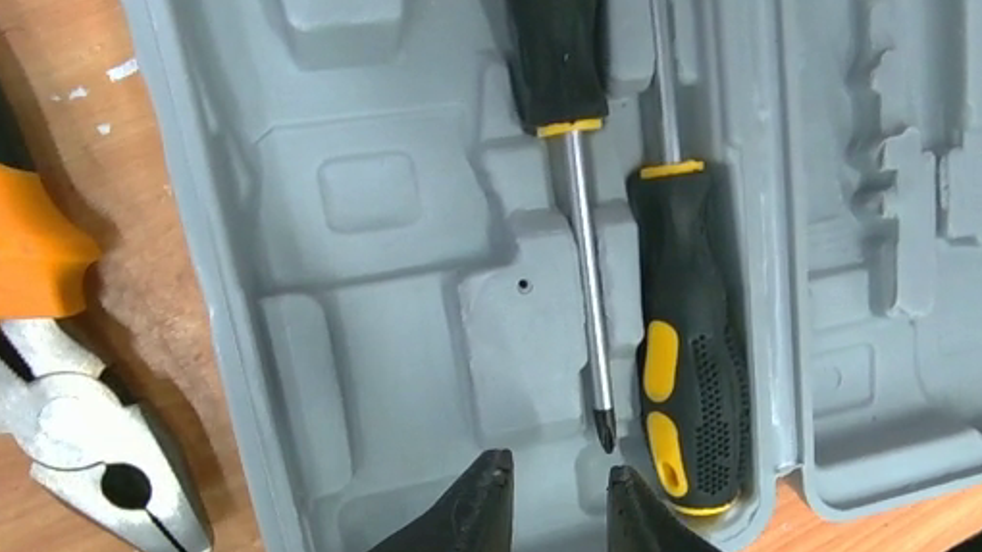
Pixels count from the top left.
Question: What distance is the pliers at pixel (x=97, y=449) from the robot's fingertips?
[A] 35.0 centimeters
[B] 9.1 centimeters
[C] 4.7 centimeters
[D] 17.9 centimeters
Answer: B

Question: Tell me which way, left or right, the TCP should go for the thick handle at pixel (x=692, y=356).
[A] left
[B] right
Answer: B

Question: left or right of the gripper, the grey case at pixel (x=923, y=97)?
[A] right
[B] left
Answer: A

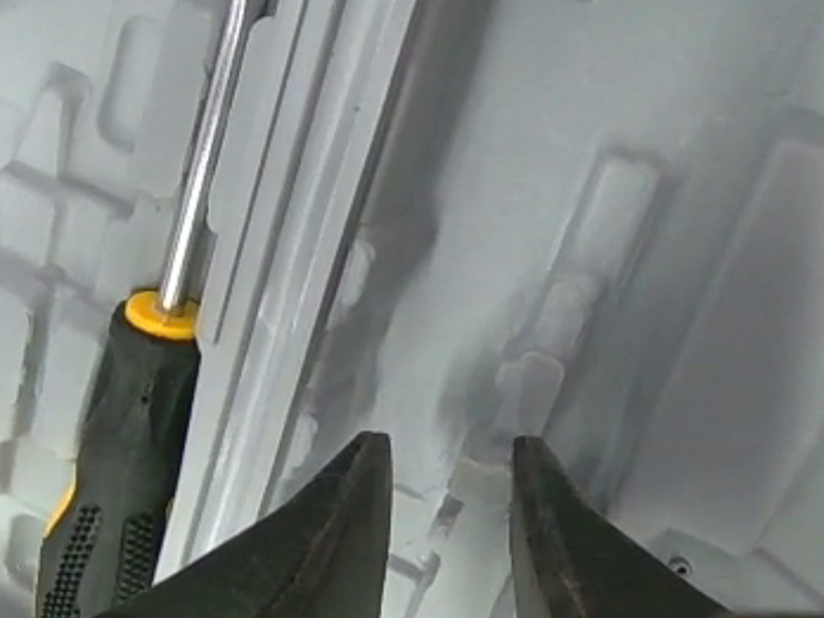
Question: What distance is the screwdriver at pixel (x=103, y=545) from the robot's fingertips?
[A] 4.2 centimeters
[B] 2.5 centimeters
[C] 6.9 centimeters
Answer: C

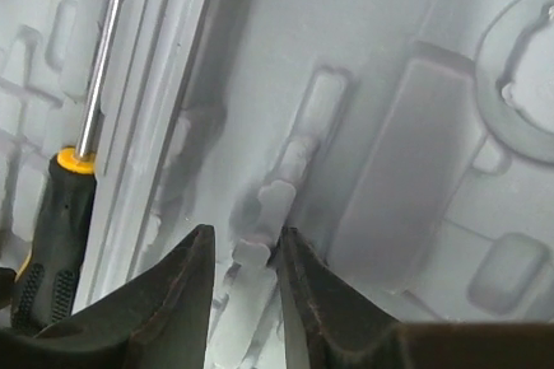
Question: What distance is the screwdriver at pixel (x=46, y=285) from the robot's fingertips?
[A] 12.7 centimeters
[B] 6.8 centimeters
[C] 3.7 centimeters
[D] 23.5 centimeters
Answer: B

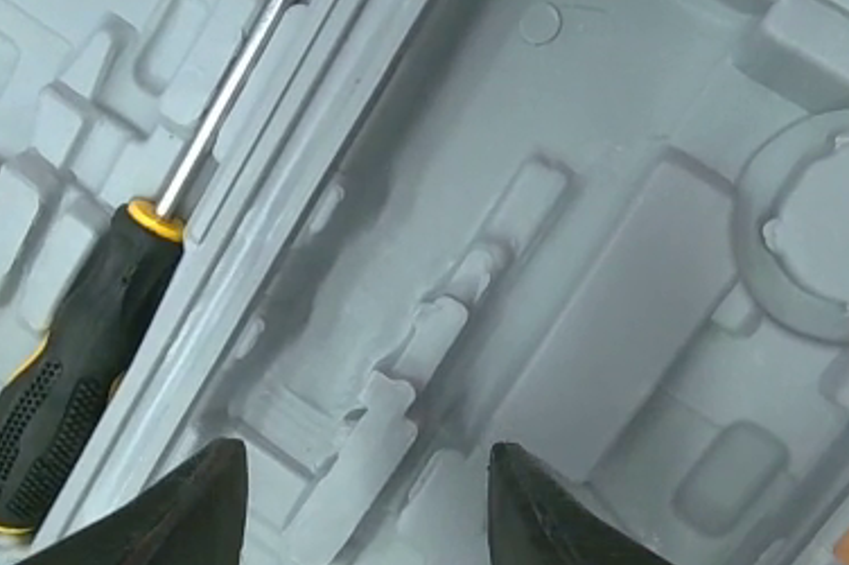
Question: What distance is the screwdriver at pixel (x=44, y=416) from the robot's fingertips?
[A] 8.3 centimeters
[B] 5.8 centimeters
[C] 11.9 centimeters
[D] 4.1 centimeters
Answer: A

